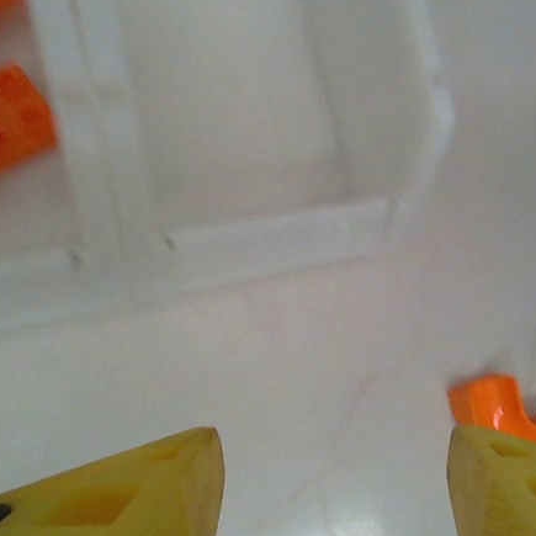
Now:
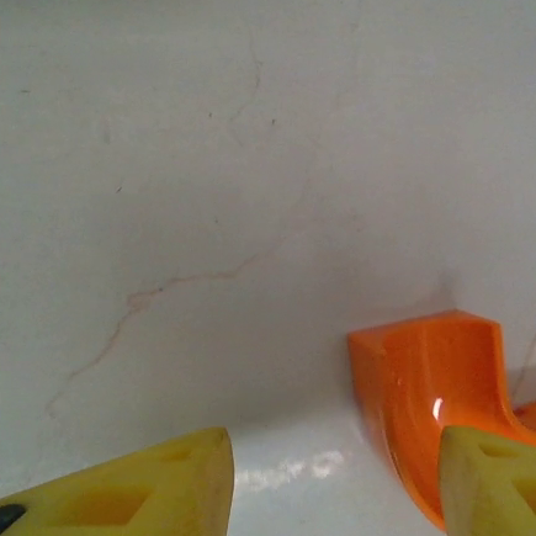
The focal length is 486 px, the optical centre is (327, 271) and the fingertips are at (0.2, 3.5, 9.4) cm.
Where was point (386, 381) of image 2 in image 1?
[474, 410]
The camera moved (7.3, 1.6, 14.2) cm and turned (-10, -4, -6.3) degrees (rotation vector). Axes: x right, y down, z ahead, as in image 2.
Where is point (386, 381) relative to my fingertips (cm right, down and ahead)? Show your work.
Match in image 1: (474, 410)
Lens distortion: small
Without the rotation = (474, 410) rotated by (10, 4, 6.3) degrees = (494, 341)
Shift in x = 494 - 386 = 108 px
Pixels from centre = 494 - 327 = 167 px
Depth = (focal length * move right - pixels from centre * move ahead) / shift = (486 * 7.3 - 167 * 14.2) / 108 = (3547.8 - 2371.4) / 108 = 1176.4 / 108 = 10.9 cm
Right of the camera = (x - centre x) * depth / focal length = (386 - 327) * 10.9 / 486 = 1.3 cm
Down from the camera = (y - centre y) * depth / focal length = (381 - 271) * 10.9 / 486 = 2.5 cm
From the fingertips = (right, down, depth) - fingertips = (1.3, 2.5, 10.9) - (0.2, 3.5, 9.4) = (1.1, -1.0, 1.5) cm
Is that point where the fingertips would close? no
